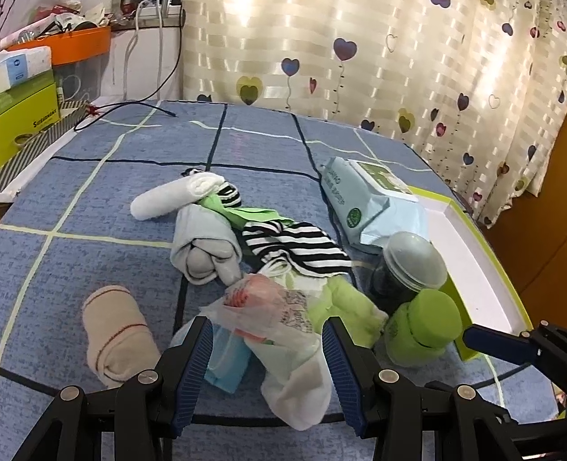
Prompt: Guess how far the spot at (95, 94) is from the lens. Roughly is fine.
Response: About 57 centimeters from the camera.

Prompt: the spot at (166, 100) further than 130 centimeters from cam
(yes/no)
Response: No.

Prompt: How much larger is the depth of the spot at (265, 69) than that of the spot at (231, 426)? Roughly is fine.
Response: Roughly 43 centimeters.

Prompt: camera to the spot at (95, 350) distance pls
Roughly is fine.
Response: It's 13 centimeters away.

